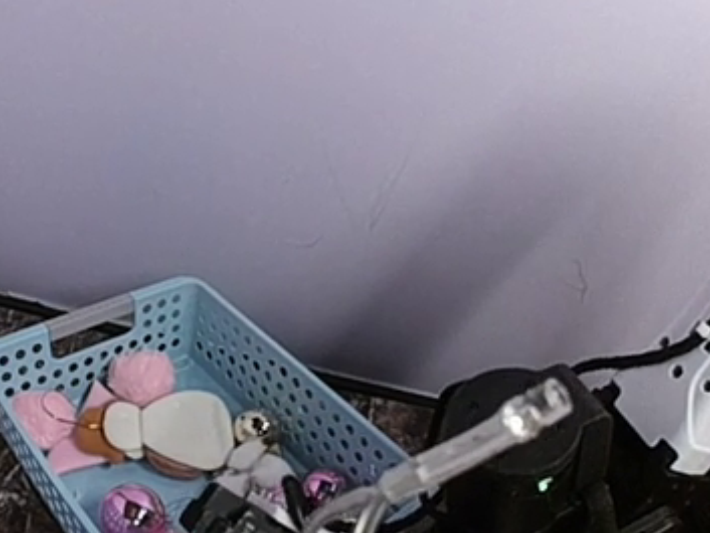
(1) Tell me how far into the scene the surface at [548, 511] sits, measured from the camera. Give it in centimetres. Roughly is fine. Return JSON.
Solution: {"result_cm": 28}
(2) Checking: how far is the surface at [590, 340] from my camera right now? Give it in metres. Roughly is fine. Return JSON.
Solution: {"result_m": 0.67}
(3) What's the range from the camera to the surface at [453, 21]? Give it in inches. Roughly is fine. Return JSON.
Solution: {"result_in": 21}
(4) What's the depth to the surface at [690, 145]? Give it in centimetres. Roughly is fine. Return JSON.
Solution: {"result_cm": 56}
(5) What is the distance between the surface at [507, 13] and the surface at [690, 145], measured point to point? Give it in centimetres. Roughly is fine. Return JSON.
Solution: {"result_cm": 20}
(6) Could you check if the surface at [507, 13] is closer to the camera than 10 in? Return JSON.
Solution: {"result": false}
